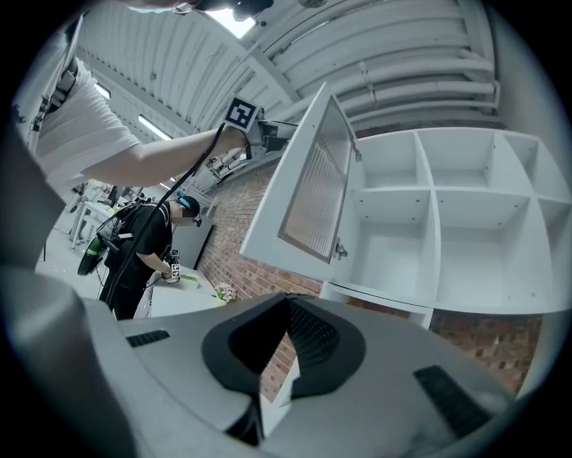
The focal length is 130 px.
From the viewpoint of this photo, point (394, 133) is 17.0 inches away.
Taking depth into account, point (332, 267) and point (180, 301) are 41.3 inches apart.
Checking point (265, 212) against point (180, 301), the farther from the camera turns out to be point (180, 301).
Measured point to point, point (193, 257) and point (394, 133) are 99.8 inches apart.
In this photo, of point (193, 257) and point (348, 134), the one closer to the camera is point (348, 134).
